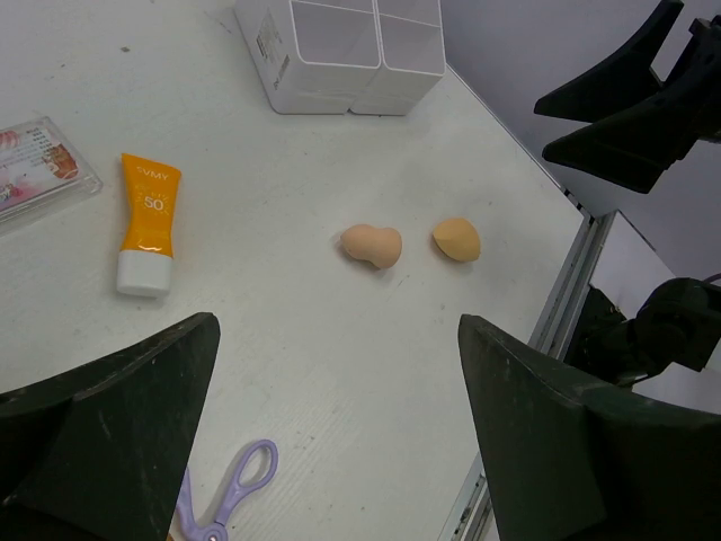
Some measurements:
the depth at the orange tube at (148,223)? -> 31.5 cm
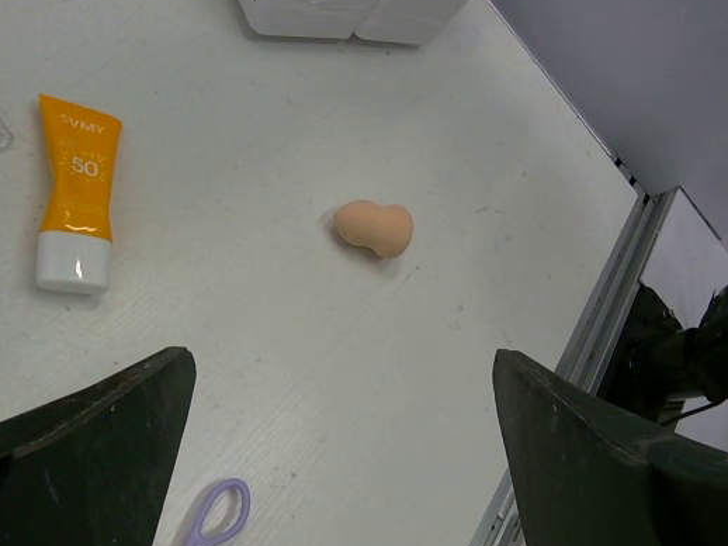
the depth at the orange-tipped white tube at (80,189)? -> 29.5 cm
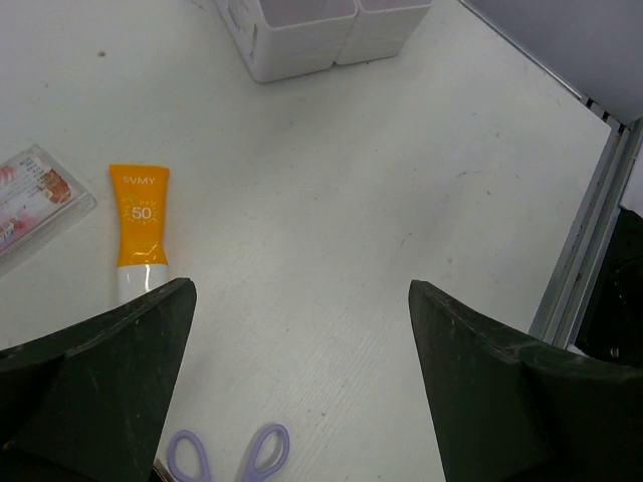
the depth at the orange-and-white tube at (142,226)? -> 29.5 cm
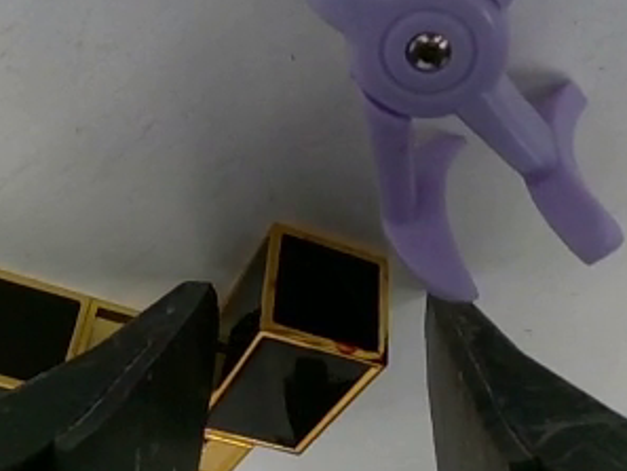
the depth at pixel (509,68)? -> 11.7 cm
